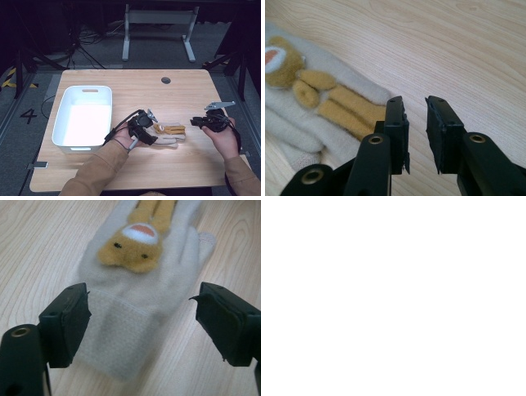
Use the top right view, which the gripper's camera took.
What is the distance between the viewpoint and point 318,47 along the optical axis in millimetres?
192

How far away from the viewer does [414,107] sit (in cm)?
18.3

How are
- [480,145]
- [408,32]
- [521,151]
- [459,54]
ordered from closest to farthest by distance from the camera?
[480,145] < [521,151] < [459,54] < [408,32]

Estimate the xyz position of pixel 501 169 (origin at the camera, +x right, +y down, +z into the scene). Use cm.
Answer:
(3.2, 2.2, 5.3)

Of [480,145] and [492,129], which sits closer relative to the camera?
[480,145]

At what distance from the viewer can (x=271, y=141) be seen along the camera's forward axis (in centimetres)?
18.0

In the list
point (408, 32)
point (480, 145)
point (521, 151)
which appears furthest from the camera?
point (408, 32)

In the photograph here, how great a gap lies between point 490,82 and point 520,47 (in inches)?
2.54

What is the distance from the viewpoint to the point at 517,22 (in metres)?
0.222

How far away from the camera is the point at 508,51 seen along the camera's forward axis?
20.4 centimetres

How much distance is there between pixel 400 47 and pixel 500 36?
0.406 ft

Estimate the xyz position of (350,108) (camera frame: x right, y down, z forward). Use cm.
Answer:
(-3.9, 1.0, 15.8)

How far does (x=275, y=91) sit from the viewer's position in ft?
0.528

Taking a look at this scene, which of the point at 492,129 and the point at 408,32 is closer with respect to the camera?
the point at 492,129

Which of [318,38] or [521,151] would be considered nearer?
[521,151]

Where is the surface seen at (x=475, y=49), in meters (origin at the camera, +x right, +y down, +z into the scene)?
(0.096, -0.058, 0.209)

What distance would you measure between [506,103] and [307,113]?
0.192 m

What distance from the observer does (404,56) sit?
0.213m

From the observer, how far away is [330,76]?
167 millimetres

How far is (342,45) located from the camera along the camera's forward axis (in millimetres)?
229

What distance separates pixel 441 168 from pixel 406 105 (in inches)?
4.36

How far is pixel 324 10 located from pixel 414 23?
13.6 cm

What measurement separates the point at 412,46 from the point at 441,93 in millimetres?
73
